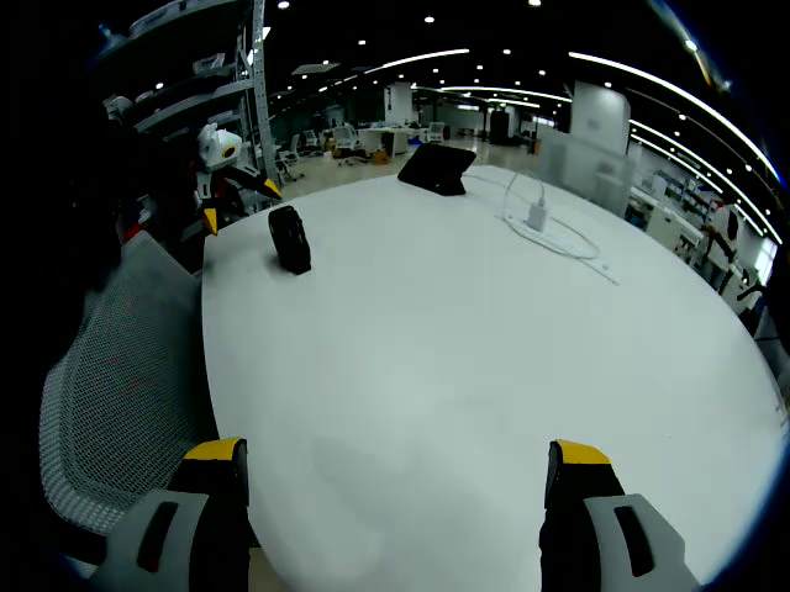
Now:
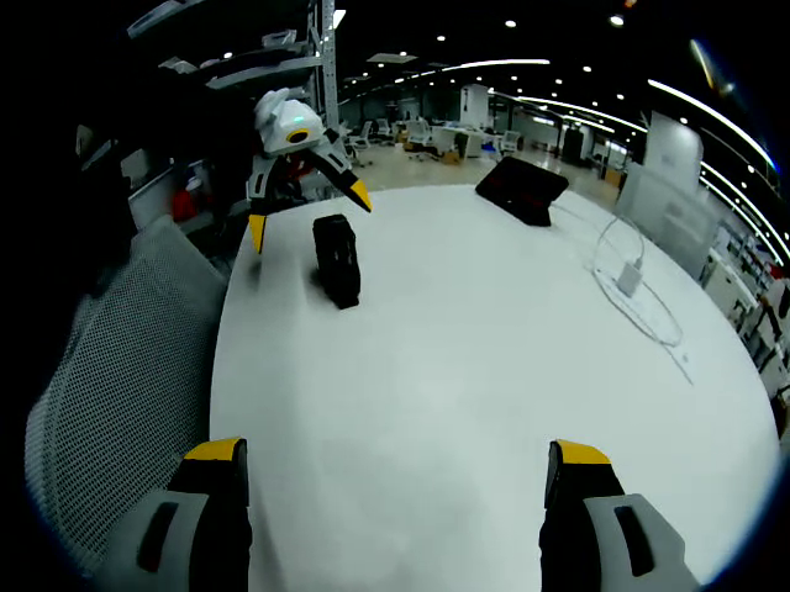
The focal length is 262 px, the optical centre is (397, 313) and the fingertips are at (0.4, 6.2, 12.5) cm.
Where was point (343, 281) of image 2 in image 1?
[297, 254]
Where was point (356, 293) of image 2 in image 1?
[308, 261]
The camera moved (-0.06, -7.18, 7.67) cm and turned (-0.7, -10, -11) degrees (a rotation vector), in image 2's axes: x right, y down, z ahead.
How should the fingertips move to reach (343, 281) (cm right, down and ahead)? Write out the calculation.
Same point in image 1: (297, 254)
Lens distortion: too large to triangulate
Depth ≈ 29.2 cm
Right of the camera = (x − centre x) × depth ÷ focal length = (343 − 397) × 29.2 ÷ 262 = -6.0 cm
Down from the camera = (y − centre y) × depth ÷ focal length = (281 − 313) × 29.2 ÷ 262 = -3.6 cm
Offset = (right, down, depth) − fingertips = (-6.0, -3.6, 29.2) − (0.4, 6.2, 12.5) = (-6.4, -9.8, 16.7) cm
Between the fingers? no
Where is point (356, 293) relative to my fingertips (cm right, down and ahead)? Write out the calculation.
Same point in image 1: (308, 261)
Lens distortion: too large to triangulate
Depth ≈ 29.8 cm
Right of the camera = (x − centre x) × depth ÷ focal length = (356 − 397) × 29.8 ÷ 262 = -4.7 cm
Down from the camera = (y − centre y) × depth ÷ focal length = (293 − 313) × 29.8 ÷ 262 = -2.3 cm
Offset = (right, down, depth) − fingertips = (-4.7, -2.3, 29.8) − (0.4, 6.2, 12.5) = (-5.1, -8.5, 17.3) cm
Between the fingers? no
